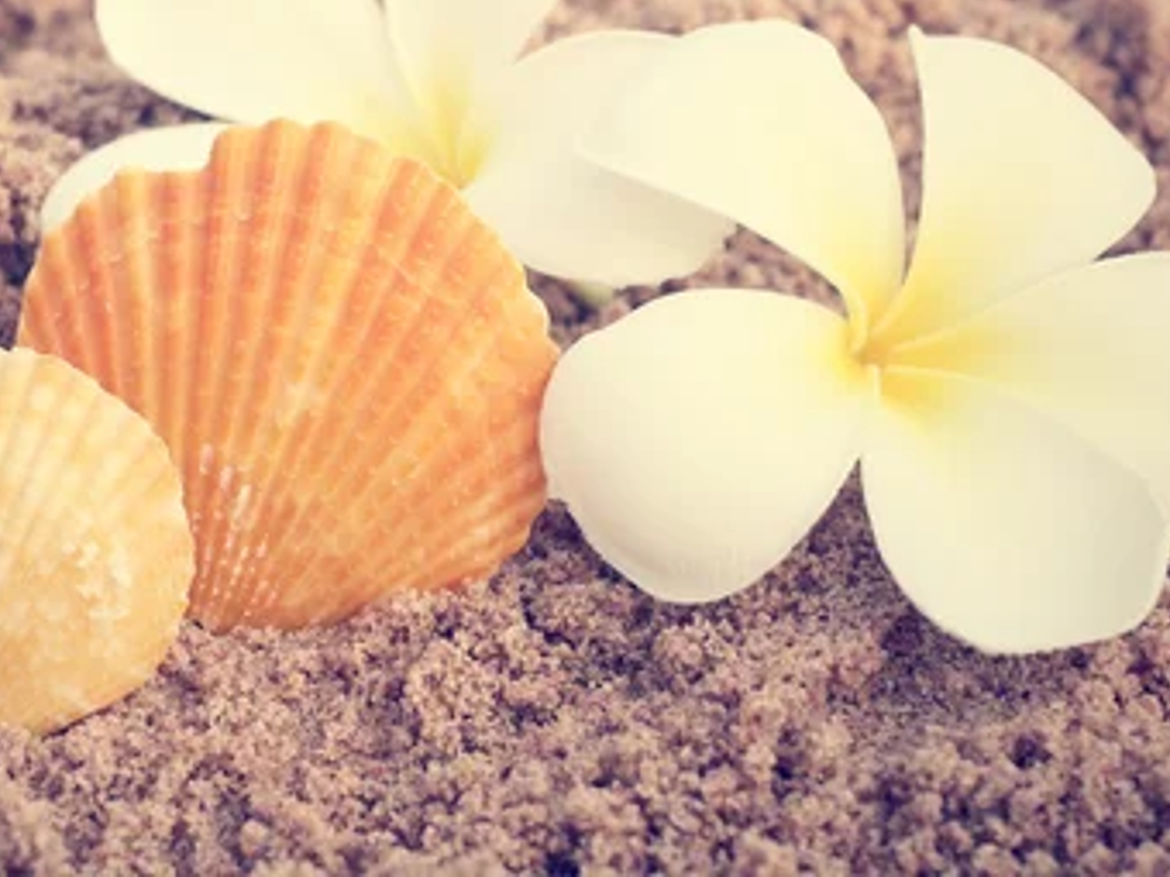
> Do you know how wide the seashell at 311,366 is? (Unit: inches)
Around 2.0 inches.
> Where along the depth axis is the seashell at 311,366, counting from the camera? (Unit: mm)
Around 255 millimetres.
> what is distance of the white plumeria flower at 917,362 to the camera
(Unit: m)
Around 0.260 metres.
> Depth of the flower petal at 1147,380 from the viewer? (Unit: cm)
Around 25.0 centimetres.
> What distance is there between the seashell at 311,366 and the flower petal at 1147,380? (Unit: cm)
Around 7.7 centimetres.
